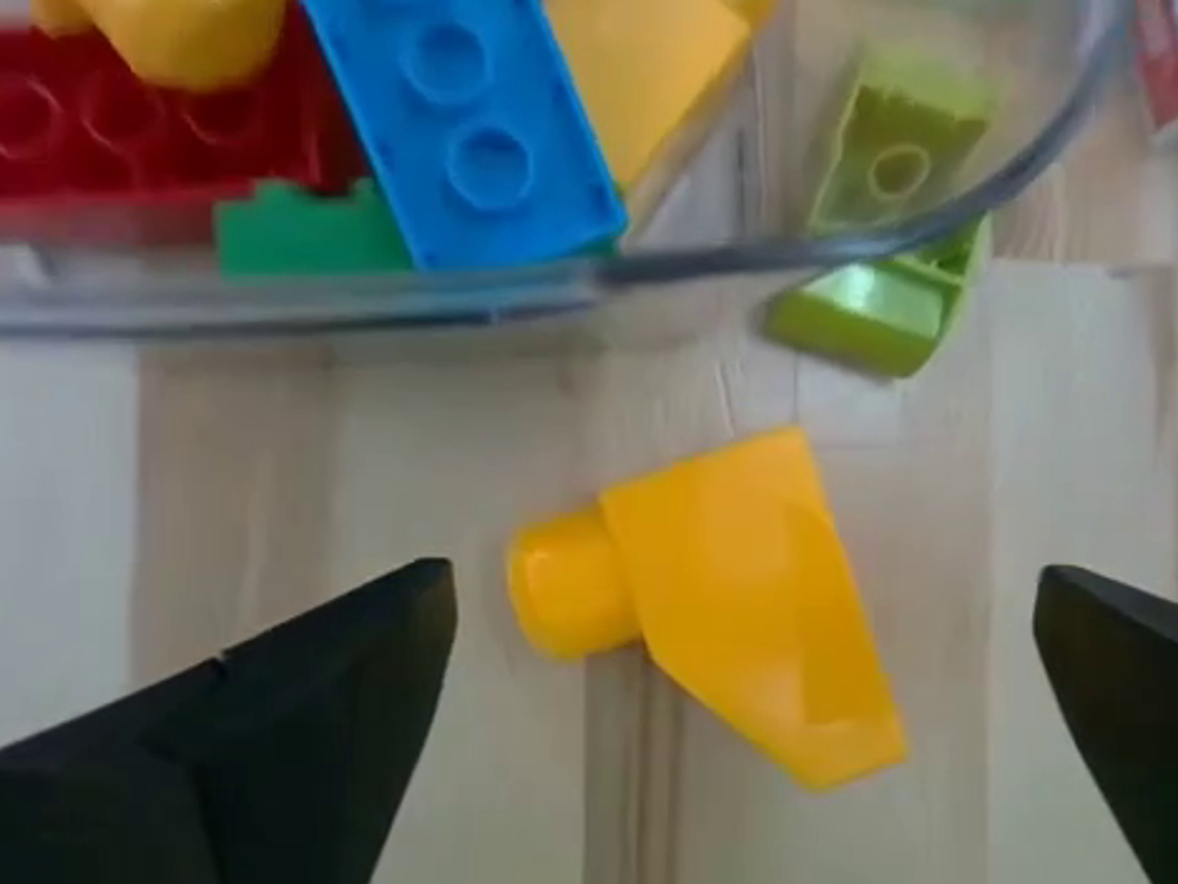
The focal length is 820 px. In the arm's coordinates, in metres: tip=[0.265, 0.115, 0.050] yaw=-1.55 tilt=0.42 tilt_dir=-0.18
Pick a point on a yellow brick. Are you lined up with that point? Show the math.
Yellow brick: at (712, 606)
Spot straight below the gripper: (717, 575)
Gap right in the image ≈ -0.001 m
Gap up in the image ≈ -0.006 m
Image right, in the arm's axes = (cos(yaw), sin(yaw)) = (cos(-1.55), sin(-1.55)) = (0.021, -1.000)
Image up, in the arm's axes = (-sin(yaw), cos(yaw)) = (1.000, 0.021)
Move = gap right * image right + gap up * image up = -0.001 * (0.021, -1.000) + (-0.006) * (1.000, 0.021) = (-0.006, 0.001) m
New position = tip + move = (0.265, 0.115) + (-0.006, 0.001) = (0.259, 0.116) m
Length of the move = sqrt((-0.006)^2 + 0.001^2) = 0.006 m
Lined up (within 0.02 m)? 0.006 < 0.02, so yes
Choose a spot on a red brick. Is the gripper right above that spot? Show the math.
Red brick: at (84, 139)
Spot straight below the gripper: (717, 575)
Gap right in the image ≈ -0.108 m
Gap up in the image ≈ 0.073 m
Image right, in the arm's axes = (cos(yaw), sin(yaw)) = (cos(-1.55), sin(-1.55)) = (0.021, -1.000)
Image up, in the arm's axes = (-sin(yaw), cos(yaw)) = (1.000, 0.021)
Move = gap right * image right + gap up * image up = -0.108 * (0.021, -1.000) + 0.073 * (1.000, 0.021) = (0.071, 0.110) m
New position = tip + move = (0.265, 0.115) + (0.071, 0.110) = (0.336, 0.225) m
Length of the move = sqrt(0.071^2 + 0.110^2) = 0.131 m
Lined up (within 0.02 m)? 0.131 >= 0.02, so no
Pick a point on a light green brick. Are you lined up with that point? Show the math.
Light green brick: at (890, 192)
Spot straight below the gripper: (717, 575)
Gap right in the image ≈ 0.035 m
Gap up in the image ≈ 0.072 m
Image right, in the arm's axes = (cos(yaw), sin(yaw)) = (cos(-1.55), sin(-1.55)) = (0.021, -1.000)
Image up, in the arm's axes = (-sin(yaw), cos(yaw)) = (1.000, 0.021)
Move = gap right * image right + gap up * image up = 0.035 * (0.021, -1.000) + 0.072 * (1.000, 0.021) = (0.073, -0.033) m
New position = tip + move = (0.265, 0.115) + (0.073, -0.033) = (0.338, 0.082) m
Length of the move = sqrt(0.073^2 + (-0.033)^2) = 0.080 m
Lined up (within 0.02 m)? 0.080 >= 0.02, so no
